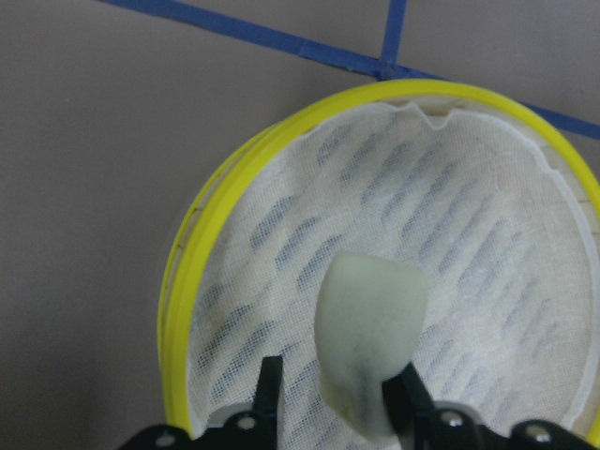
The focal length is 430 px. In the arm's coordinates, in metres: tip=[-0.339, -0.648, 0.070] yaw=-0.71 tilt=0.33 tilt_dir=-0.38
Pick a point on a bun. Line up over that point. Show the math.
Bun: at (370, 319)
Going straight down, the gripper lands at: (336, 382)
Gap right in the picture ≈ 0.010 m
Gap up in the picture ≈ 0.025 m
Picture right, in the arm's axes = (cos(yaw), sin(yaw)) = (cos(-0.71), sin(-0.71)) = (0.758, -0.652)
Picture up, in the arm's axes = (-sin(yaw), cos(yaw)) = (0.652, 0.758)
Move = gap right × picture right + gap up × picture up = 0.010 × (0.758, -0.652) + 0.025 × (0.652, 0.758) = (0.024, 0.012) m
New position = tip + move = (-0.339, -0.648) + (0.024, 0.012) = (-0.315, -0.636) m
Length of the move = √(0.024² + 0.012²) = 0.027 m
Lined up already (within 0.02 m)? 0.027 ≥ 0.02, so no
